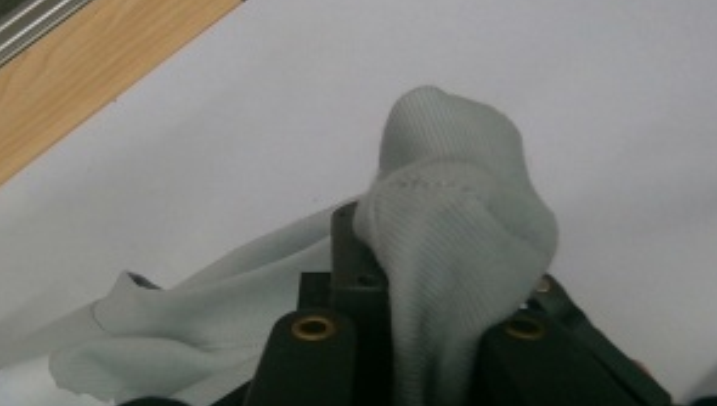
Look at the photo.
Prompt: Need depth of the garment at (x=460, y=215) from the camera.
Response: Roughly 8.0 cm.

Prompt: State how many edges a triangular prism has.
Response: A triangular prism has nine edges.

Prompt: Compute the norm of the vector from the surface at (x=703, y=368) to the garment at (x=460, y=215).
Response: Roughly 31.7 cm.

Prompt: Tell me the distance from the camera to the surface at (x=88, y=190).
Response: Roughly 34.9 cm.

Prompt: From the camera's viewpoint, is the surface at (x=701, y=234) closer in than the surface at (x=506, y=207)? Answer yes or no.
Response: No.

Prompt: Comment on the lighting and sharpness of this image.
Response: Dim lighting, slightly soft focus

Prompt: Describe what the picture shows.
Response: A black gripper holds a bunched-up piece of pale grey ribbed fabric over a white surface, with a light wooden edge in the top left corner.

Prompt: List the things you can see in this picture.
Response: There is a pale grey fabric item, a black gripper, a white surface and a strip of light wood.

